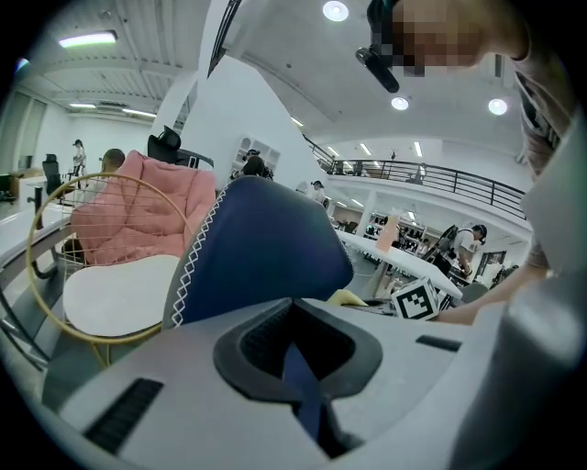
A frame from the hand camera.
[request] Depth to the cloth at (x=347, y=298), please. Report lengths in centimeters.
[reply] I'd say 28.4 centimeters.
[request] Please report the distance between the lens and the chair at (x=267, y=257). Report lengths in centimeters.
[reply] Maybe 19.4 centimeters.
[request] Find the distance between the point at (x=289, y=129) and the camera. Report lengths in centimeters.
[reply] Looks like 308.8 centimeters.
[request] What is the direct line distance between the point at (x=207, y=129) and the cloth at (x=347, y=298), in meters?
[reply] Roughly 3.253 meters in a straight line.
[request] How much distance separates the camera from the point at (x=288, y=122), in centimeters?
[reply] 300.3 centimeters from the camera.
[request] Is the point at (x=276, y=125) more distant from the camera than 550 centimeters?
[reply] No.
